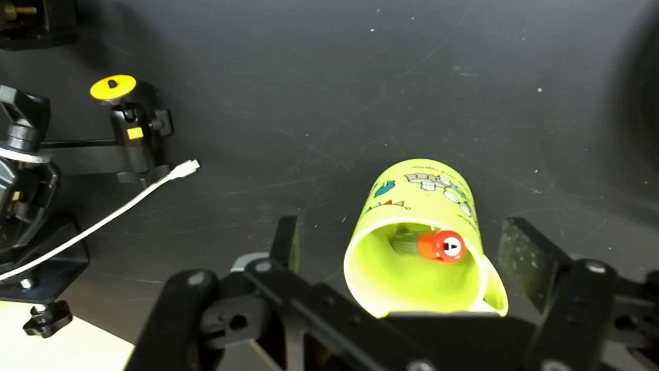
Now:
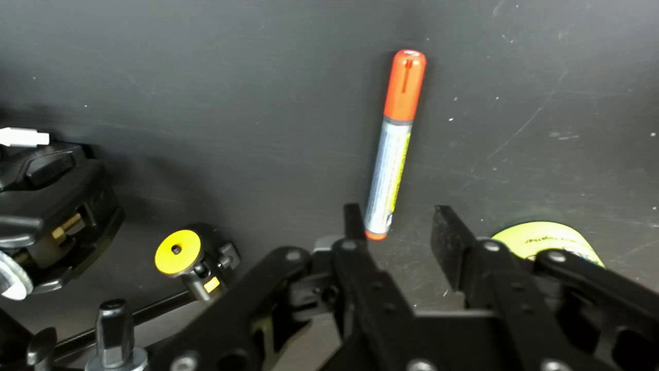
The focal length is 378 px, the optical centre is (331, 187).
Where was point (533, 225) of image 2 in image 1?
[429, 161]
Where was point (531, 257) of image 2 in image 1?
[410, 174]
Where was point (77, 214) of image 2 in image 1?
[34, 8]
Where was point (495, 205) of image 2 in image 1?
[398, 131]
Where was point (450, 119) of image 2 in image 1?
[371, 30]
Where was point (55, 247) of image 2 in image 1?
[3, 19]
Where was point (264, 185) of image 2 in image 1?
[208, 58]
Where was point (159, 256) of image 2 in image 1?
[96, 86]
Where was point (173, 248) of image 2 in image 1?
[109, 82]
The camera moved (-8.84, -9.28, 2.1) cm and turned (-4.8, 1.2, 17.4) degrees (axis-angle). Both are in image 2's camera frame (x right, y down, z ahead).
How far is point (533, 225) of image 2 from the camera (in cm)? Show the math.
In image 1: (429, 161)
Lens distortion: small
Without the rotation = (429, 161) rotated by (4.8, -1.2, -17.4) degrees = (405, 102)
Shift in x = 405 - 533 = -128 px
Pixels from centre = 405 - 331 = 74 px
Depth = (focal length × move right - pixels from centre × move ahead) / shift = (378 × (-8.84) - 74 × 2.1) / (-128) = (-3341.52 - 155.4) / (-128) = -3496.92 / (-128) = 27.3 cm
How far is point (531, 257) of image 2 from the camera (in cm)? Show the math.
In image 1: (410, 174)
Lens distortion: small
Without the rotation = (410, 174) rotated by (4.8, -1.2, -17.4) degrees = (390, 121)
Shift in x = 390 - 531 = -141 px
Pixels from centre = 390 - 331 = 59 px
Depth = (focal length × move right - pixels from centre × move ahead) / shift = (378 × (-8.84) - 59 × 2.1) / (-141) = (-3341.52 - 123.9) / (-141) = -3465.42 / (-141) = 24.6 cm
